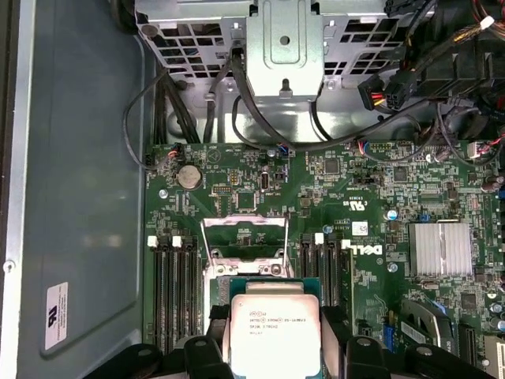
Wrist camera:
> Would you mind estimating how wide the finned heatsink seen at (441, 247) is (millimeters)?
Something like 47 mm.
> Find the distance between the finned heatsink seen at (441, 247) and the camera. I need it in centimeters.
24.9 cm.
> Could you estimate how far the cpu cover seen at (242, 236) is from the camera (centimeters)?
The cpu cover seen at (242, 236) sits about 26.7 cm away.
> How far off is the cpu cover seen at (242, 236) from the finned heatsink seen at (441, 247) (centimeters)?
Roughly 16.2 cm in a straight line.
